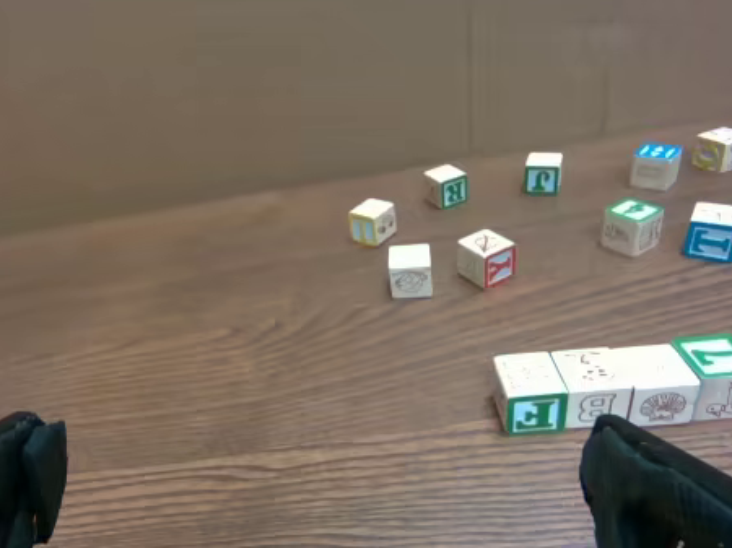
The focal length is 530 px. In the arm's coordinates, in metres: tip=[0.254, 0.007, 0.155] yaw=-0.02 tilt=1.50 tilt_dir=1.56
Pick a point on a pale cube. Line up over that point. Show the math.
Pale cube: pixel (407, 256)
Going straight down, the gripper lands: below the image
Gap right in the image: about 0.057 m
Gap up in the image: about 0.275 m
Image right, in the arm's axes = (cos(yaw), sin(yaw)) = (cos(-0.02), sin(-0.02)) = (1.000, -0.020)
Image up, in the arm's axes = (-sin(yaw), cos(yaw)) = (0.020, 1.000)
Move = gap right * image right + gap up * image up = 0.057 * (1.000, -0.020) + 0.275 * (0.020, 1.000) = (0.062, 0.274) m
New position = tip + move = (0.254, 0.007) + (0.062, 0.274) = (0.316, 0.281) m
Distance to move = sqrt(0.062^2 + 0.274^2) = 0.281 m
Lined up before moving (within 0.02 m)? 0.281 >= 0.02, so no
